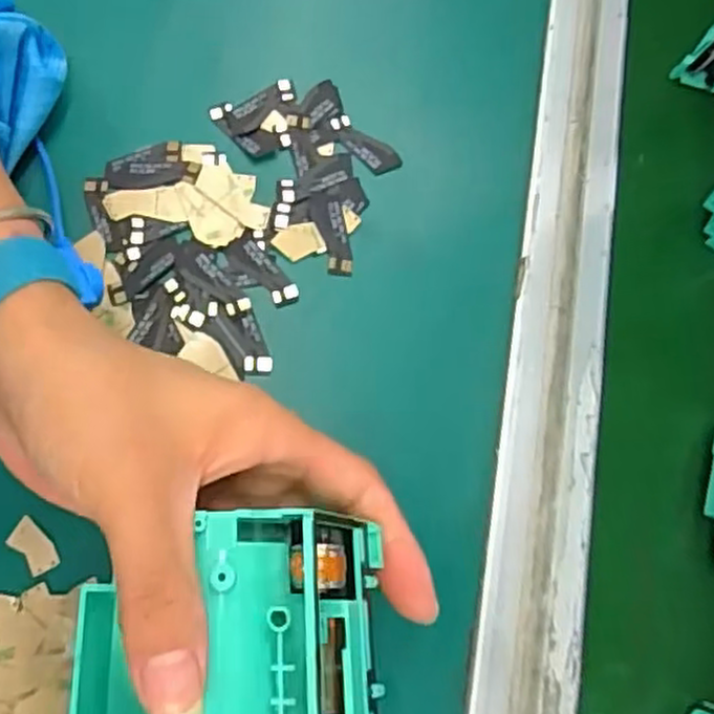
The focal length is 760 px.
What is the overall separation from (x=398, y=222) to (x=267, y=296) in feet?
0.218

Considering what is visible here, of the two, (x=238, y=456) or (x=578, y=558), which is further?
(x=578, y=558)

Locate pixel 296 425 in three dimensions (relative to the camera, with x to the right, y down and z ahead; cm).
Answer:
(-2.0, 1.9, 23.8)

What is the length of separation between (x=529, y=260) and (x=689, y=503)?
11.2 centimetres

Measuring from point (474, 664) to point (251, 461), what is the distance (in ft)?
0.423

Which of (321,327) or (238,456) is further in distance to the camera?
(321,327)

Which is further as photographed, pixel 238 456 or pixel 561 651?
pixel 561 651

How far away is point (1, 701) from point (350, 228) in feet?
0.710

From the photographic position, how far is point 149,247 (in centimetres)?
31.3

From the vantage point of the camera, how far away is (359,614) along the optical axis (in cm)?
23.1

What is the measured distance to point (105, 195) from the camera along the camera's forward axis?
0.312 meters

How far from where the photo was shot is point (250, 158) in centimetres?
32.7

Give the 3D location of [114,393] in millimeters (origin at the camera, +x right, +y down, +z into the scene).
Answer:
(-68, 9, 209)

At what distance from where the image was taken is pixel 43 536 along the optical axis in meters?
0.288

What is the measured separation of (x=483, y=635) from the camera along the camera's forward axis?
0.307m

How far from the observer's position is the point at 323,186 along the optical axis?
0.327 metres

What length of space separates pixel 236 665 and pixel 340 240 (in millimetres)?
171

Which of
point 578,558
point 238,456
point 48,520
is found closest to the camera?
point 238,456

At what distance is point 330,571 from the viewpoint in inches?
8.68

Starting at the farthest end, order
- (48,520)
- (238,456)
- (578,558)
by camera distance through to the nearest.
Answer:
(578,558), (48,520), (238,456)

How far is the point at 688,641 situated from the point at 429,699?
0.326ft

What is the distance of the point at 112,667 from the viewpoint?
225mm

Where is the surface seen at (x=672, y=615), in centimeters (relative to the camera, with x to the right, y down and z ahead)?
(11.4, 9.1, 32.6)
